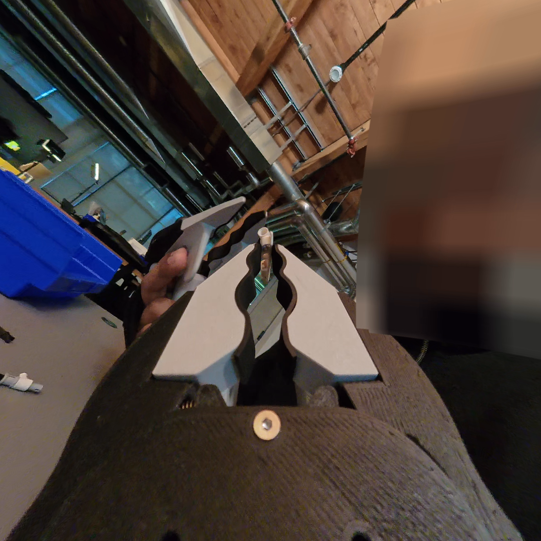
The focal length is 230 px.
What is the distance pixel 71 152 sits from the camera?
4.953 m

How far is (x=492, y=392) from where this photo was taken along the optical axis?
0.658 feet

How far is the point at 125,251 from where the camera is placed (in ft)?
4.647

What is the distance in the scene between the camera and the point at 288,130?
3.132 metres

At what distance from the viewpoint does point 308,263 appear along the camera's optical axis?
381.2 cm

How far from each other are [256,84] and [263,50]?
0.639 meters

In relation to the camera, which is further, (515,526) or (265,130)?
(265,130)

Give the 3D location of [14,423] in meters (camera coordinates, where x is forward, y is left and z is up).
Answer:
(0.139, 0.156, -0.093)

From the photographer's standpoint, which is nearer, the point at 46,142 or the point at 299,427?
the point at 299,427

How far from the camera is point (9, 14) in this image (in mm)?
4004

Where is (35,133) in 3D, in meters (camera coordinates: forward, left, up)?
(3.918, 4.059, 2.356)

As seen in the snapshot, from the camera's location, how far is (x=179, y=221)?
0.197m

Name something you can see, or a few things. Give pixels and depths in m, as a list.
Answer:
- black rod (1, 378): 0.153 m
- grey table (58, 366): 0.214 m
- blue bin (44, 243): 0.265 m

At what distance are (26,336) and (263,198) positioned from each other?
10.563 feet

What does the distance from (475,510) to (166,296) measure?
228 mm

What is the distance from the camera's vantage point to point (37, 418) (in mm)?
152

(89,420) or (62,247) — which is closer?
(89,420)

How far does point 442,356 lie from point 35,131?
614.8 cm
